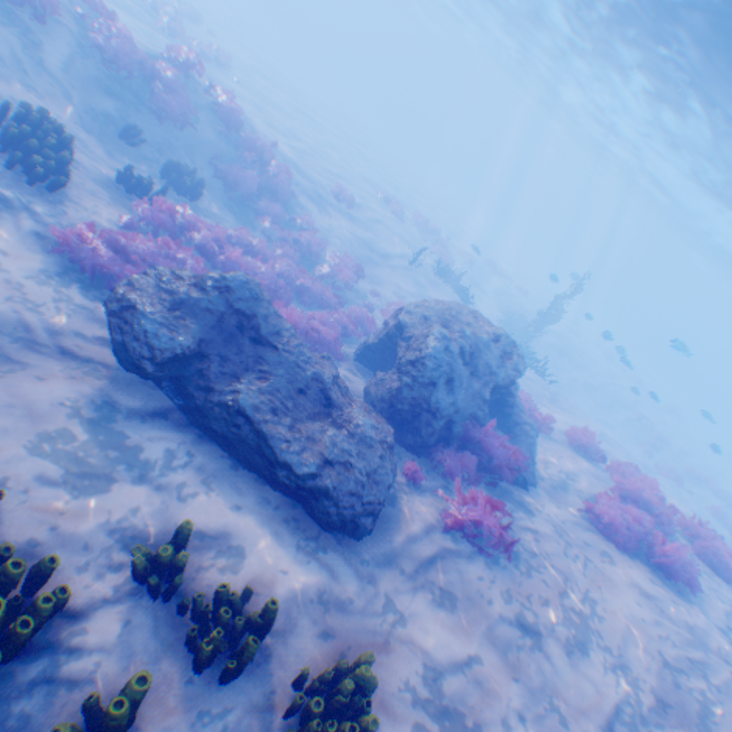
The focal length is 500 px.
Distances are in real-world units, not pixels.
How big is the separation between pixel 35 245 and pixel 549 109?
54839 millimetres

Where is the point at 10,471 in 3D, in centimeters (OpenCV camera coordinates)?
(-389, 115, 542)

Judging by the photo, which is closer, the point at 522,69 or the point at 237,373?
the point at 237,373

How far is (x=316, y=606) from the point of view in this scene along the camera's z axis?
19.7 feet

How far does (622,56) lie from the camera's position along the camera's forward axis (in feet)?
80.1

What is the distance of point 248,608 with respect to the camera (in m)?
5.57

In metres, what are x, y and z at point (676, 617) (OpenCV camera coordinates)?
(5.63, 4.56, 9.14)

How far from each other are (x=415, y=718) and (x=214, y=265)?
390 inches

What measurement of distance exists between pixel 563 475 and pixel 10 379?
12.1m

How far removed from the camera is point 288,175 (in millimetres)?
19508

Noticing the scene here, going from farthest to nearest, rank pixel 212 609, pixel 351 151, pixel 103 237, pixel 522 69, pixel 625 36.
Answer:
pixel 522 69 > pixel 351 151 > pixel 625 36 > pixel 103 237 > pixel 212 609

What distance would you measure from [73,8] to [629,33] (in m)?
21.5

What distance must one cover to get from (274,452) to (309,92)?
142ft

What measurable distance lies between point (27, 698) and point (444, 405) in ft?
23.7

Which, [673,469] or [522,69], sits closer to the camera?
[673,469]

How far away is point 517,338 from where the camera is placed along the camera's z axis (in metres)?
32.1

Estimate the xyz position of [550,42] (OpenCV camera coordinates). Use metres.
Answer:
(11.62, -20.38, 31.32)

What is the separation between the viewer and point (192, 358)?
23.9ft

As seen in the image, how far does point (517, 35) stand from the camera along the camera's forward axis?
1404 inches

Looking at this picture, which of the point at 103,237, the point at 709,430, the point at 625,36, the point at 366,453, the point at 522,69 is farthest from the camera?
the point at 709,430

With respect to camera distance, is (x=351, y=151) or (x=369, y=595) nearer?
(x=369, y=595)

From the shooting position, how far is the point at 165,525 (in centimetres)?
589

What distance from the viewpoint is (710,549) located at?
43.2 feet
